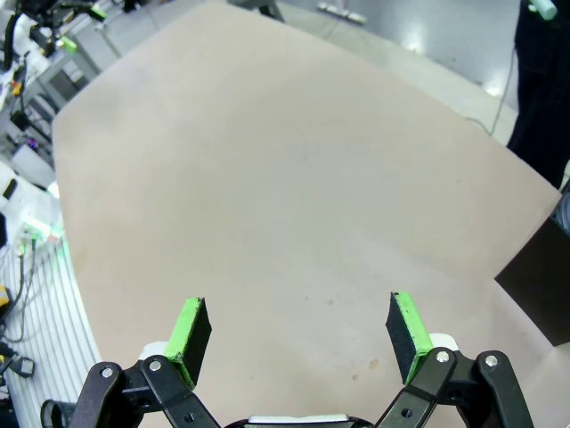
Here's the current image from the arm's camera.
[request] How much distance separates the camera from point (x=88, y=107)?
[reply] 704mm.
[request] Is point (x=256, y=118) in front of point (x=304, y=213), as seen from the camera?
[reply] No.
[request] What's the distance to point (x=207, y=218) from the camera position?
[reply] 430mm.
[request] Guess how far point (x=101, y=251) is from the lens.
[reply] 460mm.
